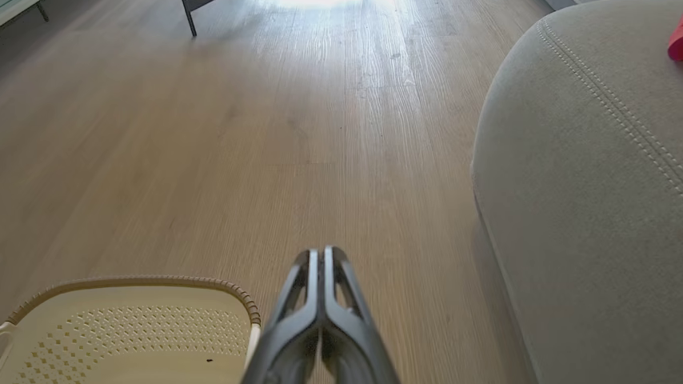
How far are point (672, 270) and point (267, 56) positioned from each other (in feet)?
3.654

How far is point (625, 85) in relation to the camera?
297 mm

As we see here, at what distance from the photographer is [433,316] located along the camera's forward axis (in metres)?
0.537

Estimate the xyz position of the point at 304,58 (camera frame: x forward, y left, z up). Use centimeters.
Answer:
(112.5, 10.7, 38.0)

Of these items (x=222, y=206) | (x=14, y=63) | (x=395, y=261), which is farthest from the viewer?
(x=14, y=63)

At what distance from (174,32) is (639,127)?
1454mm

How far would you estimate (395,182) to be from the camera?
0.736m

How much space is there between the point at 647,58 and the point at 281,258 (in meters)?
0.501

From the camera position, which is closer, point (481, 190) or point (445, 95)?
point (481, 190)

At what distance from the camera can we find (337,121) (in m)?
0.894

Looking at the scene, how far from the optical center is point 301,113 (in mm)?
931

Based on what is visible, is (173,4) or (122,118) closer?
(122,118)

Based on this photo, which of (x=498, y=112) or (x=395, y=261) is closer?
(x=498, y=112)

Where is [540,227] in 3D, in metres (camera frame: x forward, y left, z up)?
(0.371, -0.181, -0.033)

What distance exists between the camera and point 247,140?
0.874 metres

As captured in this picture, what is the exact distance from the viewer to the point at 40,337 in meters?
0.419

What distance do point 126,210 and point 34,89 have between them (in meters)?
0.769

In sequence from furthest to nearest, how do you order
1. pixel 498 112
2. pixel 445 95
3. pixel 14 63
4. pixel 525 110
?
pixel 14 63 > pixel 445 95 > pixel 498 112 > pixel 525 110

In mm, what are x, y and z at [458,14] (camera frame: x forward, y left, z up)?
(1253, -363, 554)

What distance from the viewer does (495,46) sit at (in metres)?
1.076

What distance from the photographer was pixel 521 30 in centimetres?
113.1

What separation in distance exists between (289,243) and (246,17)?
1.062m

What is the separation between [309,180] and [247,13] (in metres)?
0.964
